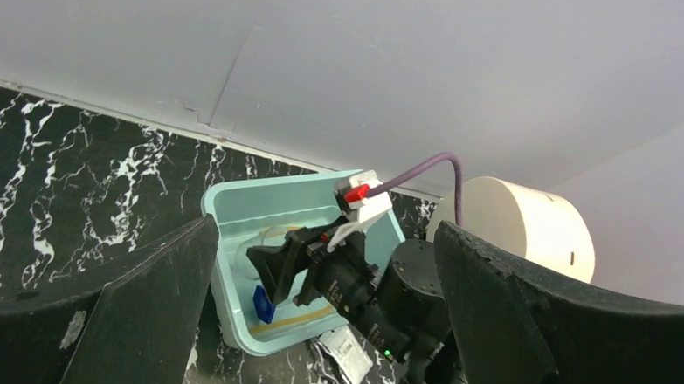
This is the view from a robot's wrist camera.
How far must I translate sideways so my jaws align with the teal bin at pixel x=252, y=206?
4.4 in left, more or less.
